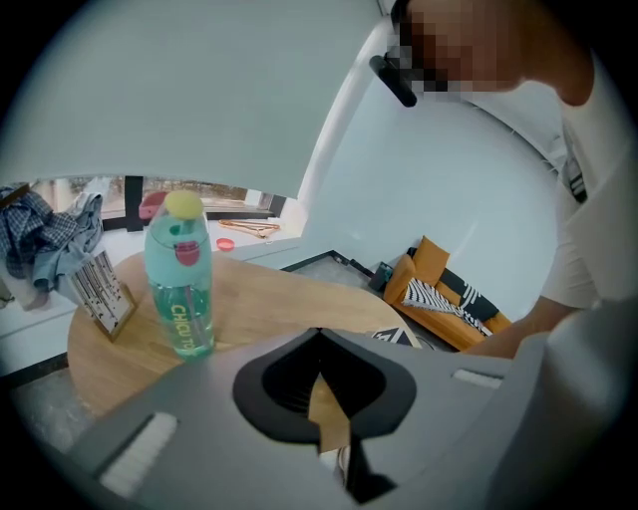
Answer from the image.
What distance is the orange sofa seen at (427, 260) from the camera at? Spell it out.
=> One hundred forty-four centimetres.
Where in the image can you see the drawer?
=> Not in the image.
